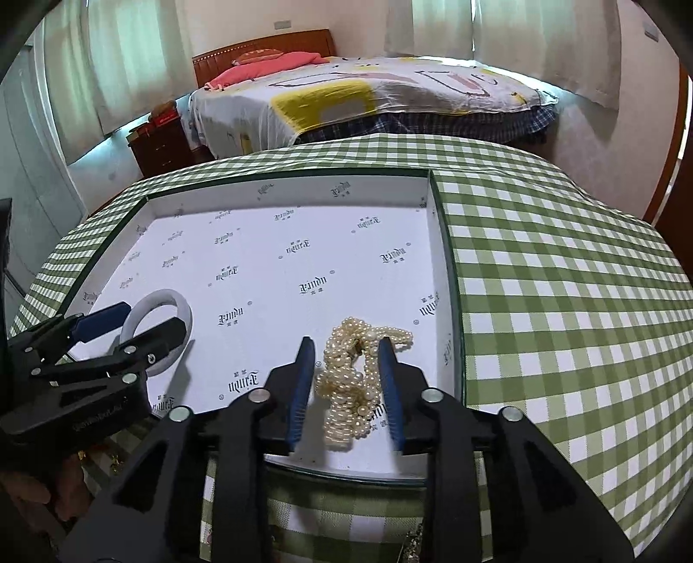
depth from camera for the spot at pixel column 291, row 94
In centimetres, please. Around 42cm.
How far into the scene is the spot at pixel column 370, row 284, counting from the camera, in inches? Around 7in.
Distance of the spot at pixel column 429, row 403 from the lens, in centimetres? 7cm, roughly.
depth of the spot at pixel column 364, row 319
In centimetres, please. It's about 16cm away.
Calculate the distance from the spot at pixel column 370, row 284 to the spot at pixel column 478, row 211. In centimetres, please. Estimated: 13cm.
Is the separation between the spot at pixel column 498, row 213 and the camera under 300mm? yes
